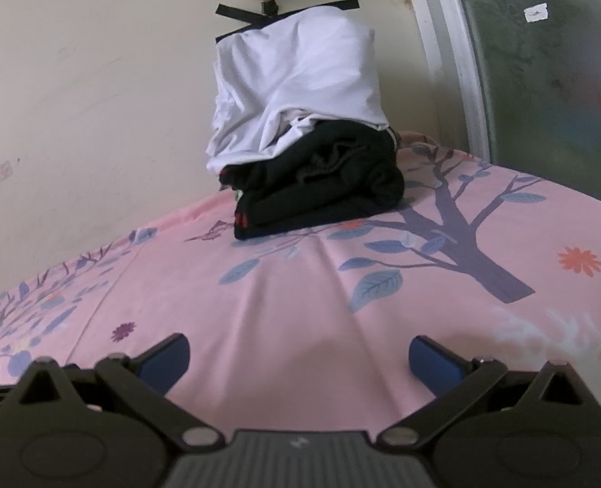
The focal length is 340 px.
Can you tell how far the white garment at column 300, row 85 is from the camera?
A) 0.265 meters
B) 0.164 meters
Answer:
A) 0.265 meters
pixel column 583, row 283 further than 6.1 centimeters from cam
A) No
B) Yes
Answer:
B) Yes
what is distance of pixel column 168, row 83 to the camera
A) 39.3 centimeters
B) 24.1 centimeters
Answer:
A) 39.3 centimeters
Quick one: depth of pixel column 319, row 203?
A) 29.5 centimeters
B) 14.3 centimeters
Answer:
A) 29.5 centimeters
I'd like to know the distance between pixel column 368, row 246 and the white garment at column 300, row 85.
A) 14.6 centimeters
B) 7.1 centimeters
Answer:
A) 14.6 centimeters
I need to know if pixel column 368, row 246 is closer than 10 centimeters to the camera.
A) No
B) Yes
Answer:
A) No
